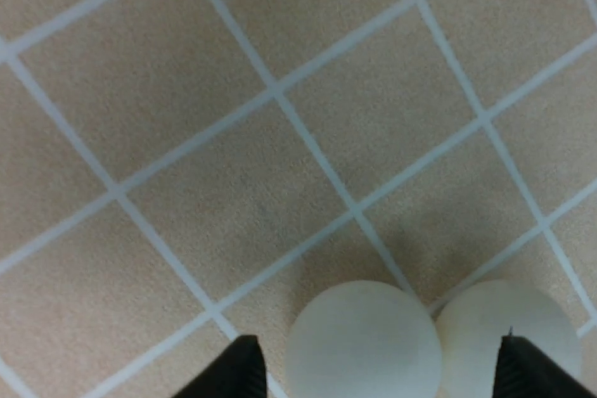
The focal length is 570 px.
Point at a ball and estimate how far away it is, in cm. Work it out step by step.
Pixel: (363, 346)
Edge pixels: (284, 361), (441, 361)
Size in pixels = 441 - 284 = 157 px
True size ~ 3.8 cm
Distance = focal length * true size / size in pixels = 570 * 3.8 / 157 = 13.8 cm
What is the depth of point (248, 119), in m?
0.148
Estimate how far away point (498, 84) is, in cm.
16.8
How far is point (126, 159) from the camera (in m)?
0.141
